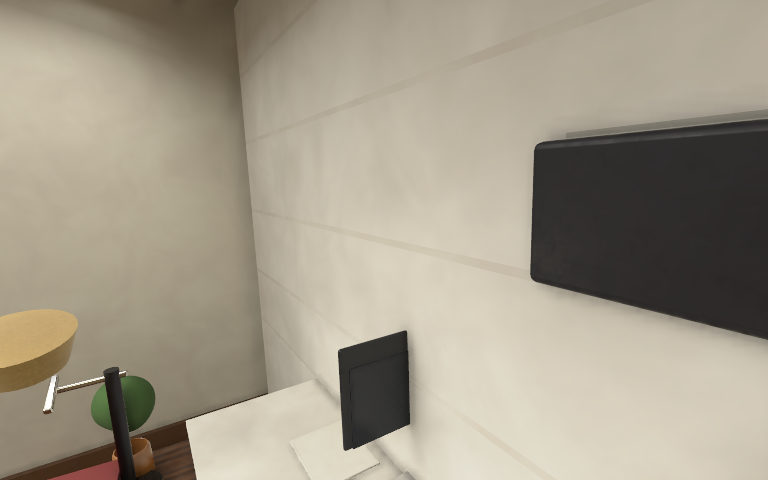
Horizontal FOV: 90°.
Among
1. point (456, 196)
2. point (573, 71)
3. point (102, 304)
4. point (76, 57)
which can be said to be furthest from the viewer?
point (102, 304)

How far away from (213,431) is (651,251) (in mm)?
1577

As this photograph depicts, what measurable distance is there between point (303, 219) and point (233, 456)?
3.131ft

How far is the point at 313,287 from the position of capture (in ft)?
5.733

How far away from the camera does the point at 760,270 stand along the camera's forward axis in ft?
1.426

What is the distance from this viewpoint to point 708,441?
20.70 inches

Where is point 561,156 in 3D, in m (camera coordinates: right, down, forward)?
(0.285, -0.134, 0.621)

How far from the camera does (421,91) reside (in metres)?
0.951

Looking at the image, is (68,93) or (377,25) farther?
(68,93)

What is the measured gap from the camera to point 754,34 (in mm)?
442

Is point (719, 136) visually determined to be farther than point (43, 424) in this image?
No

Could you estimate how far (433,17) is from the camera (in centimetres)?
88.4

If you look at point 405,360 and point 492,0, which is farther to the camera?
point 405,360

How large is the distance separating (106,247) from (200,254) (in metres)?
0.510

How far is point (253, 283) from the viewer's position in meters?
2.776

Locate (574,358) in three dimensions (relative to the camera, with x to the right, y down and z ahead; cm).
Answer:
(33.6, 20.9, 68.2)

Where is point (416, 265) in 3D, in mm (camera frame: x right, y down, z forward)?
(89, 70, 1053)

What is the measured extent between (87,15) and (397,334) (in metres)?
2.450

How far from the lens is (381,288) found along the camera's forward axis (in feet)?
4.033

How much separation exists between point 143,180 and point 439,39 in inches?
85.14

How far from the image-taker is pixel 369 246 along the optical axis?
126.4 cm

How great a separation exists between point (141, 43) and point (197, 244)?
4.025 ft

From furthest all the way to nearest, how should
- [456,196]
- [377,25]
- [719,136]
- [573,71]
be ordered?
1. [377,25]
2. [456,196]
3. [573,71]
4. [719,136]
